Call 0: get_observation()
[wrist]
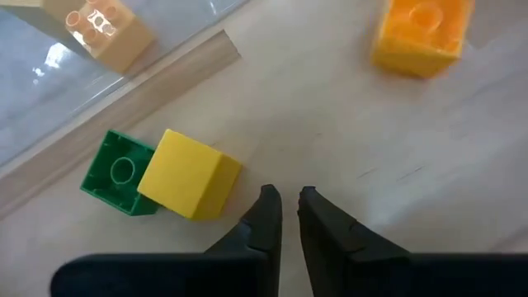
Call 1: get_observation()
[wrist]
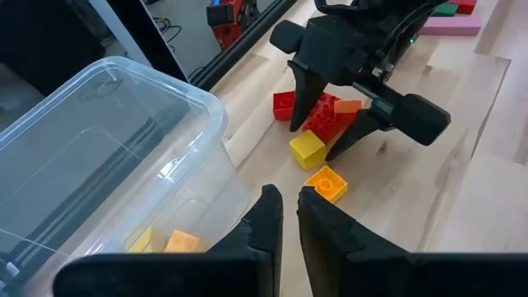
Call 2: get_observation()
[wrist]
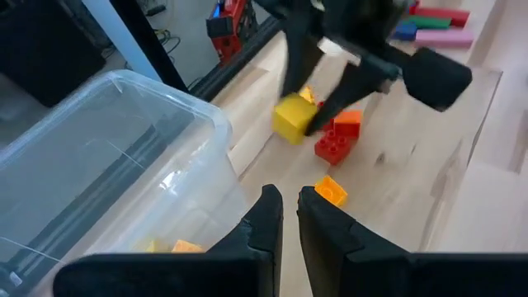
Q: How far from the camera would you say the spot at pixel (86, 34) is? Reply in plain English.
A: About 2.139 meters from the camera.
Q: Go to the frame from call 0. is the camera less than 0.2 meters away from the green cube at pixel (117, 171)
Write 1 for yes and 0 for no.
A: 1
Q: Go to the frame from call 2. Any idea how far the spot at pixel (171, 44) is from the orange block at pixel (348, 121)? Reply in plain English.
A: roughly 2.305 meters
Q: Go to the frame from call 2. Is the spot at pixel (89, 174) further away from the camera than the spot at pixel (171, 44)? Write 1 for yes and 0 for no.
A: 0
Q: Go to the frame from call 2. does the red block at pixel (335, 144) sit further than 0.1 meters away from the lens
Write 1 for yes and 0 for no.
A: 1
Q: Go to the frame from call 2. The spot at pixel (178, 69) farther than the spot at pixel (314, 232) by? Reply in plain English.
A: It's 1.942 meters deeper.
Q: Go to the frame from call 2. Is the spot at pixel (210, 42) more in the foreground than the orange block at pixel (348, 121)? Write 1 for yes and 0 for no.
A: 0
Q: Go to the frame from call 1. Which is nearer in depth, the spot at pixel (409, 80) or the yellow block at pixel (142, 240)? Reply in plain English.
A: It looks like the yellow block at pixel (142, 240) is nearer.
